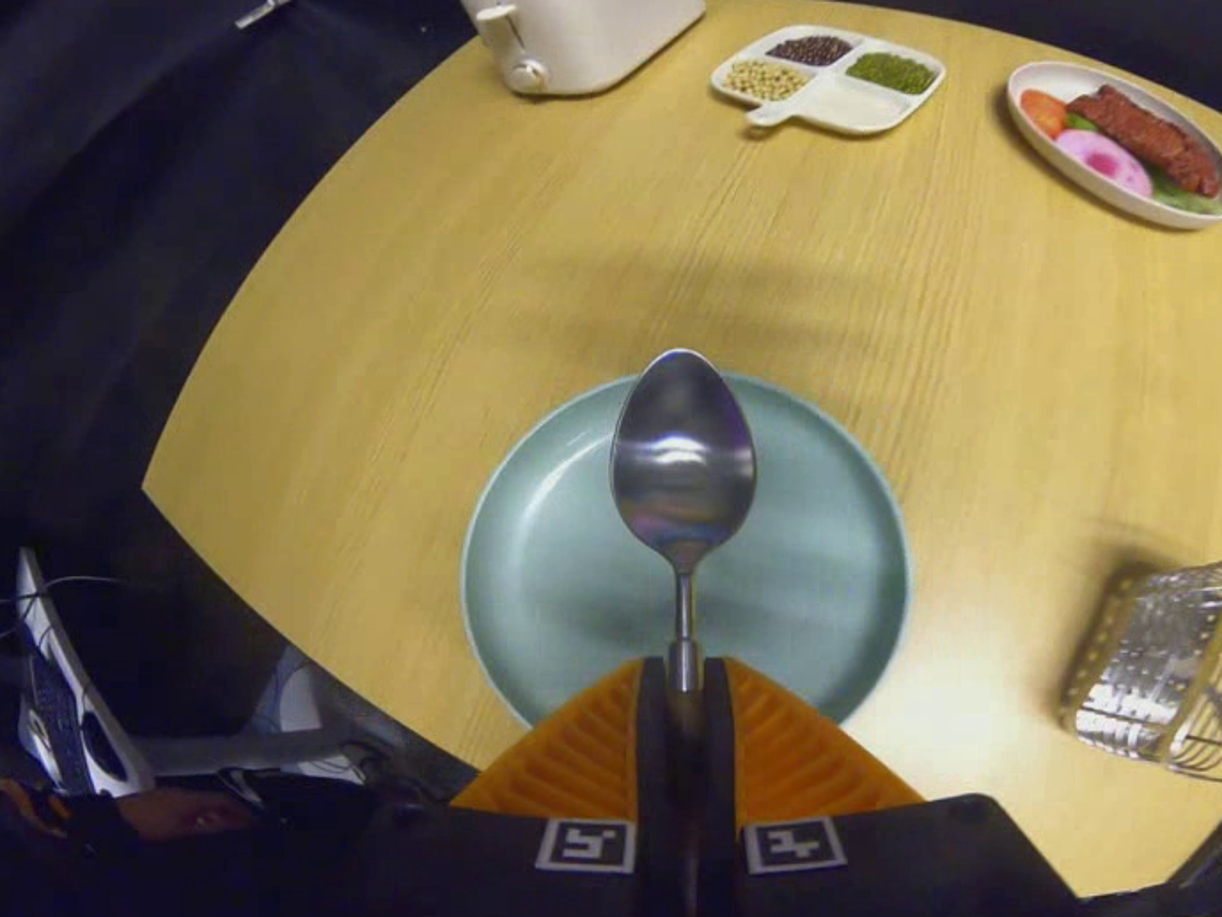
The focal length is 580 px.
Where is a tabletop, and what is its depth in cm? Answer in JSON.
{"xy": [962, 313], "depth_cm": 28.8}
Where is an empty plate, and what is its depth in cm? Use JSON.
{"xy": [552, 577], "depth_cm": 27.1}
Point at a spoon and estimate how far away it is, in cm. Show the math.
Position in the image: (685, 463)
Edge pixels: (626, 525), (742, 525)
Apparent span = 742 - 626 = 116 px
Physical span: about 3.1 cm
Depth = focal length * physical span / apparent span = 580 * 3.1 / 116 = 15.5 cm
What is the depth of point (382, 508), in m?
0.313
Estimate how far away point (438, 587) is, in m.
0.289
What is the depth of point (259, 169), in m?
0.606
